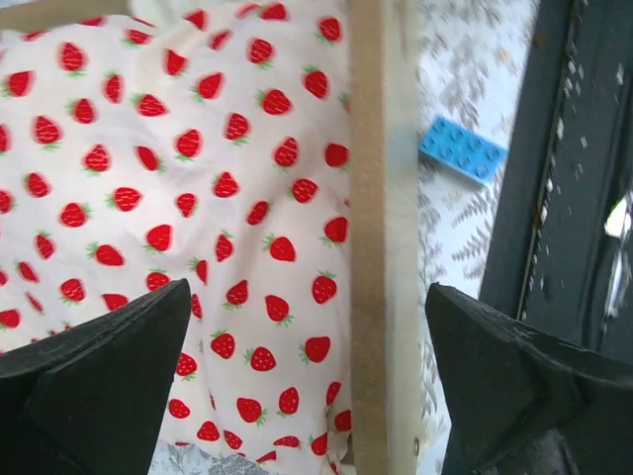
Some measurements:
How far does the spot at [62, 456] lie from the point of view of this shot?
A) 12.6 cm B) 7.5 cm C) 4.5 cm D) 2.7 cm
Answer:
B
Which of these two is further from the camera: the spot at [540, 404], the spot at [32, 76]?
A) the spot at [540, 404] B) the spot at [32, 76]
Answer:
B
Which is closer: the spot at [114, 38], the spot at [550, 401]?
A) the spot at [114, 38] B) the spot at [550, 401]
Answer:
B
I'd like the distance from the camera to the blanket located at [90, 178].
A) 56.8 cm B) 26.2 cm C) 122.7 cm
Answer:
B
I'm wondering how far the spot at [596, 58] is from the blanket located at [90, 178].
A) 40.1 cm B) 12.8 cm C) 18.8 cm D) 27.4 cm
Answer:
A
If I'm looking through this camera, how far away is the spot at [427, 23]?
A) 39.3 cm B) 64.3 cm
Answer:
A
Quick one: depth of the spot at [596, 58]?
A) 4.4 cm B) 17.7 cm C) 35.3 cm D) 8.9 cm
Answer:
C
